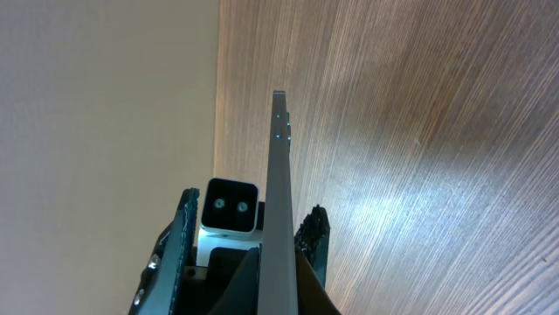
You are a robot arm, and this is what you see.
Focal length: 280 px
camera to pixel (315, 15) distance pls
Pixel (315, 15) sits about 36.6 centimeters away.
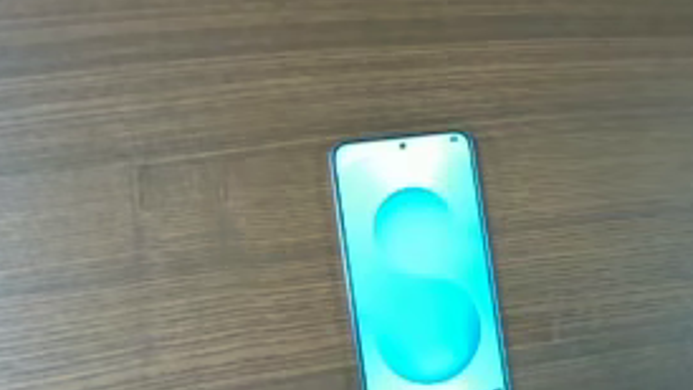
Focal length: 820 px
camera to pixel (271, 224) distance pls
Pixel (271, 224) sits about 40.3 centimeters away.
